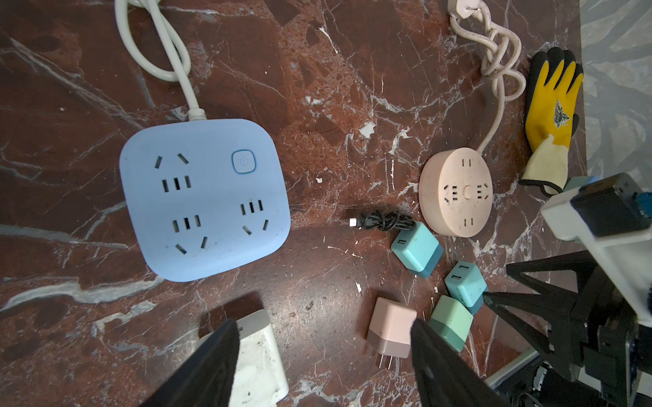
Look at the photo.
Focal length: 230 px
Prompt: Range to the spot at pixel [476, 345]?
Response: approx. 32.4 centimetres

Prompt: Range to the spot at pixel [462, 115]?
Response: approx. 31.4 centimetres

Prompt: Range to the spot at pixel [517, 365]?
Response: approx. 36.0 centimetres

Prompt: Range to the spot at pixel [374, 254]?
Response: approx. 25.0 centimetres

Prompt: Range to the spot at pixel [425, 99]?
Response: approx. 28.4 centimetres

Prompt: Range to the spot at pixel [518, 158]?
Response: approx. 37.4 centimetres

